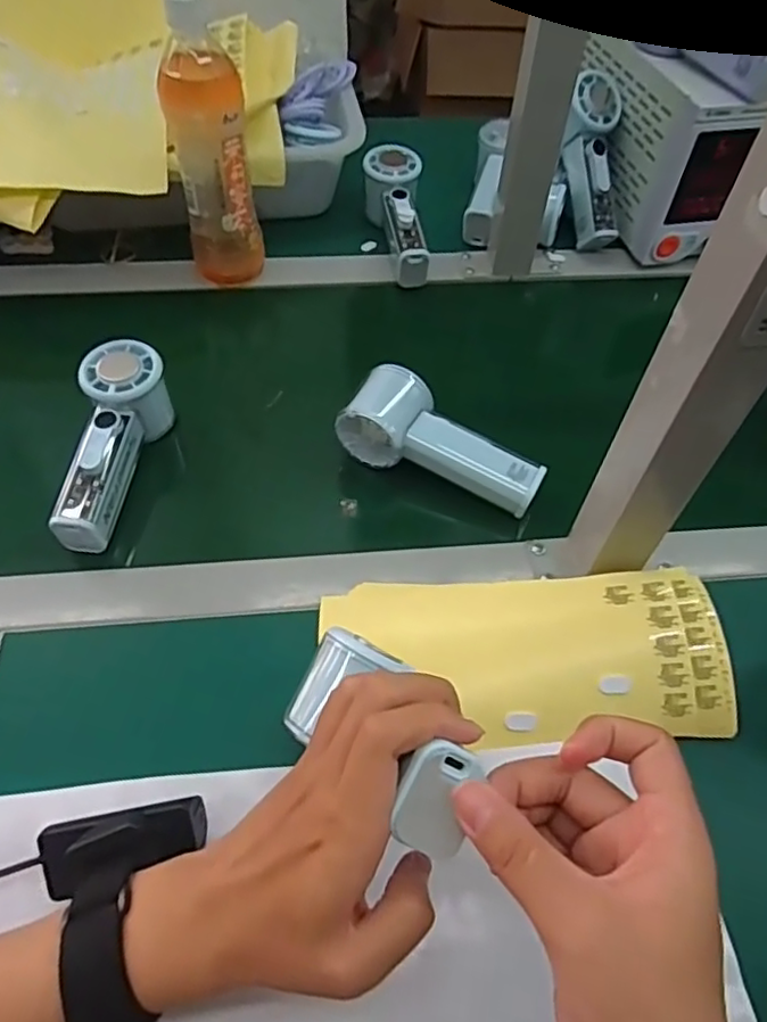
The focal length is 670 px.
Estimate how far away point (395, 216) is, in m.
0.622
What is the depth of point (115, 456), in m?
0.451
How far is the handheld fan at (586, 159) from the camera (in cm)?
65.7
